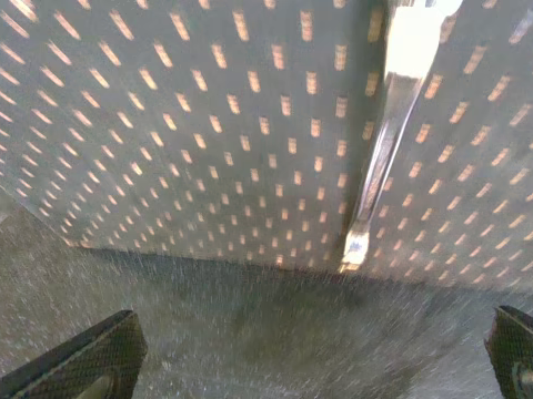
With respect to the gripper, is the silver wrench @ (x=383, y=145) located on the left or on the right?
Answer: Should be right.
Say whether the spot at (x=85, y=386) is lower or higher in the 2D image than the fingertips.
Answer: In the 2D image, the spot at (x=85, y=386) appears lower than the fingertips.
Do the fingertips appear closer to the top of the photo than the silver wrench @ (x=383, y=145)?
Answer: No.
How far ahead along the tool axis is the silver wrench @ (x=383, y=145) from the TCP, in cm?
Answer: About 10.6 centimeters along the axis.
